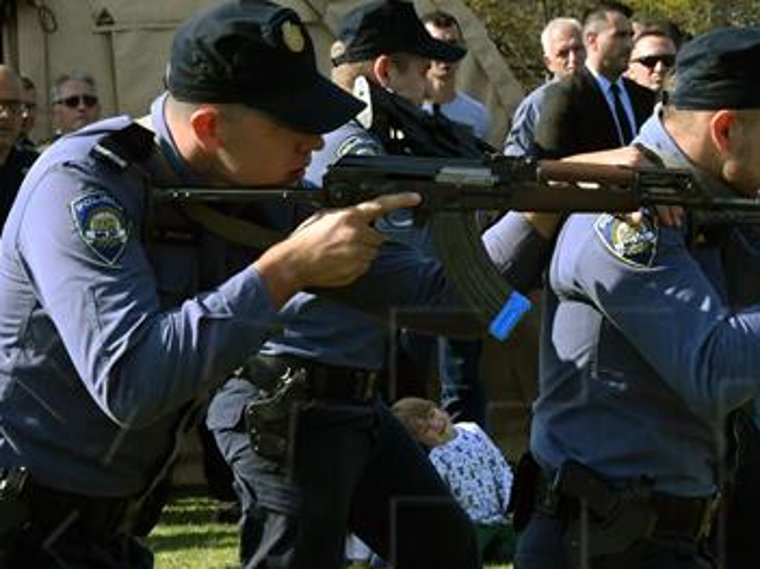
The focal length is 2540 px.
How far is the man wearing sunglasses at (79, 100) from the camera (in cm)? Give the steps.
Edge pixels: (74, 72), (74, 131)
Physical size ≈ 30.8 cm
Apparent size = 131 - 72 = 59 px
Depth = focal length * physical size / apparent size = 2540 * 30.8 / 59 = 1326.0 cm
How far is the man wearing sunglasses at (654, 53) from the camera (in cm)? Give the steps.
Edge pixels: (665, 20), (639, 85)
Physical size ≈ 32.0 cm
Apparent size = sqrt((665 - 639)^2 + (85 - 20)^2) = 70 px
Depth = focal length * physical size / apparent size = 2540 * 32.0 / 70 = 1161.1 cm
